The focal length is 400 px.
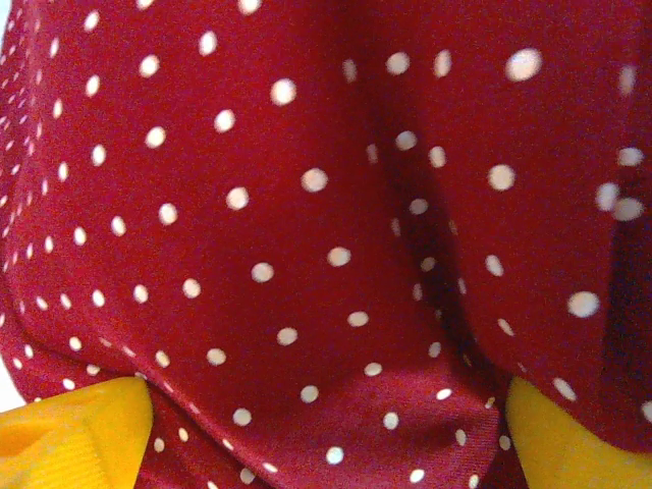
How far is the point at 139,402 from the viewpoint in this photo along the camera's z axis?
8.8 cm

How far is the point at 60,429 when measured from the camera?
67 millimetres

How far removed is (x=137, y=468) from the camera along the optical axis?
88 millimetres

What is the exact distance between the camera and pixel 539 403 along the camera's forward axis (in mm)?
80

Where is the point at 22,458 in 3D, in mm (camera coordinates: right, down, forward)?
(-45, 32, 60)

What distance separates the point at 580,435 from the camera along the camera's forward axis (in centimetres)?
6.8

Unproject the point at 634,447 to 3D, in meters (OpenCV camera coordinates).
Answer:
(0.046, 0.030, 0.058)

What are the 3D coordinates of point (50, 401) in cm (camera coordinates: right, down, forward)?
(-5.3, 3.1, 7.8)

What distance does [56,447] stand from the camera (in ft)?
0.21

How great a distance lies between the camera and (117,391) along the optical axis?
0.08m

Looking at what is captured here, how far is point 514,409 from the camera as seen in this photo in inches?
3.51

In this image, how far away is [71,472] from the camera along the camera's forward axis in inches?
2.62
